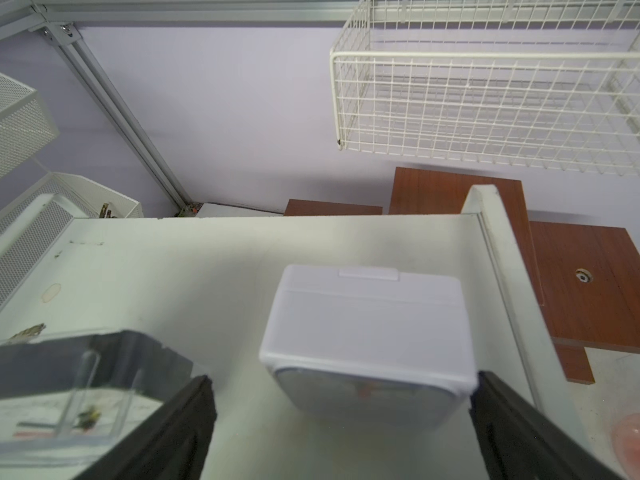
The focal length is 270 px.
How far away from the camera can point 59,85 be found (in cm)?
46.9

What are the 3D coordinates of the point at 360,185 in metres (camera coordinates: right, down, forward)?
(0.079, -0.098, 0.503)

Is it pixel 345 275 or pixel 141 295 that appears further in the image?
pixel 141 295

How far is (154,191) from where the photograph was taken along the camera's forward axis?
0.664m

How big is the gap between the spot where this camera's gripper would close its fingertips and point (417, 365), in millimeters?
37

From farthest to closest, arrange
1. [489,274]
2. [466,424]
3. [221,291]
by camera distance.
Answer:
[221,291], [489,274], [466,424]

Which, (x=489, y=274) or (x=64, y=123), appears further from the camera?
(x=64, y=123)

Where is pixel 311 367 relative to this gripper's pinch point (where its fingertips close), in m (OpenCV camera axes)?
(-0.011, -0.017, -0.022)

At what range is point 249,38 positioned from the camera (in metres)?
0.370

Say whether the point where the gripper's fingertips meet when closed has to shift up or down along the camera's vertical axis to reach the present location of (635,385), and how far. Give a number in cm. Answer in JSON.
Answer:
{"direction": "down", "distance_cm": 15.1}

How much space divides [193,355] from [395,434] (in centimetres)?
10.3

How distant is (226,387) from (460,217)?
0.160 meters

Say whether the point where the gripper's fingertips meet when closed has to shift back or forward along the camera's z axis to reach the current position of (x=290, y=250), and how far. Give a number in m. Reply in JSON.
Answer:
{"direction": "forward", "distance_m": 0.075}

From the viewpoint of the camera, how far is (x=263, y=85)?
0.415 metres

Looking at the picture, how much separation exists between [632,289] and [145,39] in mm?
722

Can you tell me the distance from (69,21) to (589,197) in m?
0.819

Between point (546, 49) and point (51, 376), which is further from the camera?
point (546, 49)

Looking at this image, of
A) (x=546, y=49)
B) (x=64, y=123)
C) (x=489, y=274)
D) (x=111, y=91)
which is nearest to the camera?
(x=489, y=274)

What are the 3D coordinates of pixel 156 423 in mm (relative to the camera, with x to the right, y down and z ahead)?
(-44, 46, 77)

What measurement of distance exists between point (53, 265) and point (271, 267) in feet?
0.489

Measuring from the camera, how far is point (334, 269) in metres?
0.089

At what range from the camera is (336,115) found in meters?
0.223

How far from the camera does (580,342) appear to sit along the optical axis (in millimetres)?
267

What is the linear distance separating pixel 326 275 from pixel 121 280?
0.155 m

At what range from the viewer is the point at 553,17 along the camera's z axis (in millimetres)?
235

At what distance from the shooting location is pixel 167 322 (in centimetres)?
15.6

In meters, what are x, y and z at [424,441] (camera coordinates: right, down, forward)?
(0.043, 0.077, 0.108)
